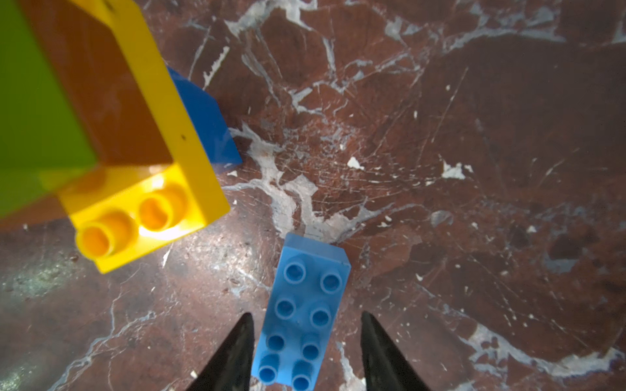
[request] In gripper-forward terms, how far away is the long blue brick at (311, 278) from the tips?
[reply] about 9 mm
